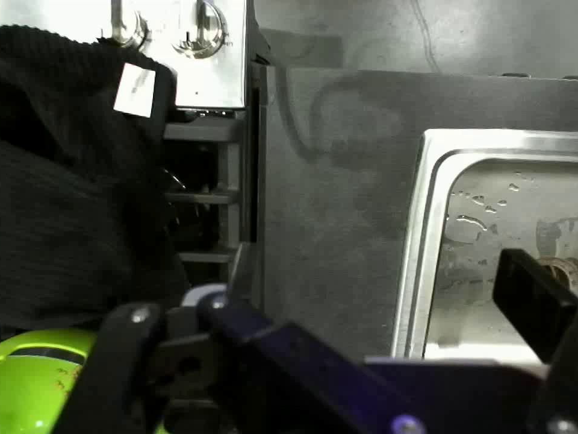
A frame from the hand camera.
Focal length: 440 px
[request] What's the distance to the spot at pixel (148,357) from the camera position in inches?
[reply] Its depth is about 3.8 in.
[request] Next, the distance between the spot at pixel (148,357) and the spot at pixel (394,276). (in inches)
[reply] Roughly 18.2 in in a straight line.
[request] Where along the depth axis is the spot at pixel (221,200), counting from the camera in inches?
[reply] I'd estimate 16.1 in.
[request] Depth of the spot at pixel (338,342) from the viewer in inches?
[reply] Approximately 21.8 in.
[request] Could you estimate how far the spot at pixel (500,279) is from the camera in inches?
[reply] 6.2 in, roughly.
